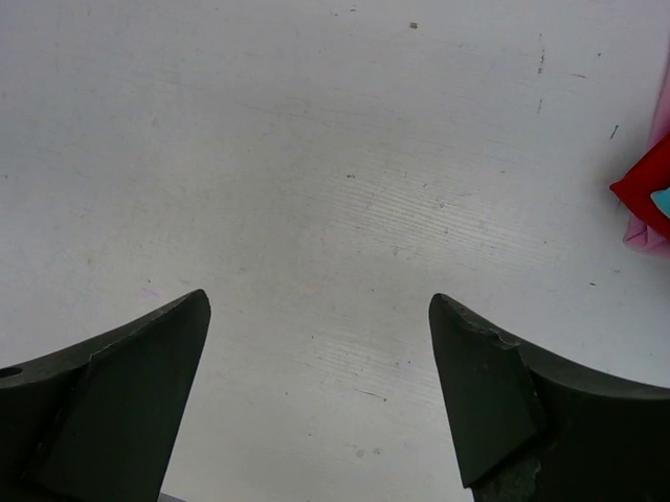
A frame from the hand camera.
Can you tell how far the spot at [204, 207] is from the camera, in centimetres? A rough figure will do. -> 38 cm
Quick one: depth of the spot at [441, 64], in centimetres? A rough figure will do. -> 35 cm
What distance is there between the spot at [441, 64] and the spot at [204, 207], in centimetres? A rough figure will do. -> 25 cm
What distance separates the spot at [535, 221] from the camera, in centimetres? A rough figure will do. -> 34 cm
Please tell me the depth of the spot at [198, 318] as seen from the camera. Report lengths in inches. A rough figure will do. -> 6 in
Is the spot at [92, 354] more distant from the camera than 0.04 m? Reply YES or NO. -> YES
